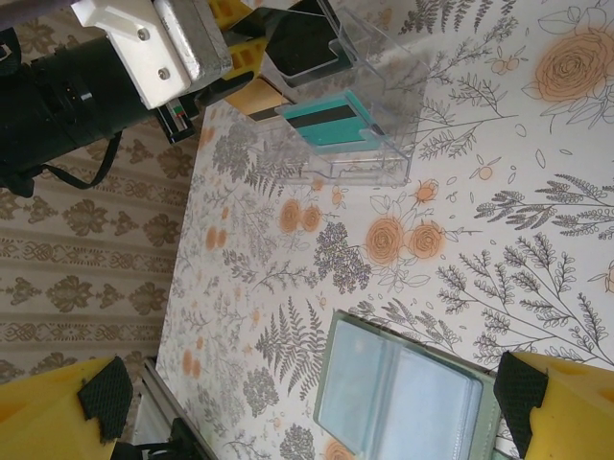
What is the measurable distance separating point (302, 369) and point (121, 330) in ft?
1.68

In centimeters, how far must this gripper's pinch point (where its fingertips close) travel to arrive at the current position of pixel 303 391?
30.1

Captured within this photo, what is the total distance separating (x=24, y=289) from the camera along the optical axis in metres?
0.63

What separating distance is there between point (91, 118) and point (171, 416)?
0.54 m

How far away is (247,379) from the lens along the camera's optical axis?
0.45 meters

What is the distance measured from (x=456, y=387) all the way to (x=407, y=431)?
5.4 centimetres

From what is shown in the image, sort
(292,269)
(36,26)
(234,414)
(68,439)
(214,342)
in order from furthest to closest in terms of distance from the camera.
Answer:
(36,26) > (214,342) > (234,414) > (292,269) > (68,439)

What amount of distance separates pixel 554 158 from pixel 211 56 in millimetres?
206

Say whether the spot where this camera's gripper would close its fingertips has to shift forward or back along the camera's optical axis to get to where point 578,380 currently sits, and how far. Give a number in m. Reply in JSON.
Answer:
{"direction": "back", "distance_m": 0.020}

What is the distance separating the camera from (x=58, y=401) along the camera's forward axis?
0.07 meters

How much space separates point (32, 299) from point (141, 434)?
0.32 meters

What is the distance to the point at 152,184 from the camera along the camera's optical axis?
2.433 feet

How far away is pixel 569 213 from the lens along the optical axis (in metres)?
0.21

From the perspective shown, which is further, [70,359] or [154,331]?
[154,331]

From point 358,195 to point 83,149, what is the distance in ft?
1.84

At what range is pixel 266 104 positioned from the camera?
1.244 ft

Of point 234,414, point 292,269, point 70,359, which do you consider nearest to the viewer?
point 292,269

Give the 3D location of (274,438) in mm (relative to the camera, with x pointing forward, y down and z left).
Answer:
(391, 220, 37)

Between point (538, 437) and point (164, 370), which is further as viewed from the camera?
point (164, 370)

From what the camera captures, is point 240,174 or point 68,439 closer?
point 68,439

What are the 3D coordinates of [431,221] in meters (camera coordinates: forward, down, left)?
(0.285, -0.006, -0.092)

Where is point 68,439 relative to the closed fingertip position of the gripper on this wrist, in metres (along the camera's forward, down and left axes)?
(-0.022, 0.005, 0.047)

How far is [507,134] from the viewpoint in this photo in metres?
0.25

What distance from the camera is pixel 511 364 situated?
0.09 meters

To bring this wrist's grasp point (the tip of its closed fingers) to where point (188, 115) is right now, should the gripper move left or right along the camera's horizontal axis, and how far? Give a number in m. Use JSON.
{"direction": "left", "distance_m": 0.081}

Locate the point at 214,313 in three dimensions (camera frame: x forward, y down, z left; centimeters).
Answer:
(55.0, 12.4, 14.0)

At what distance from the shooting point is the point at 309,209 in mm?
409
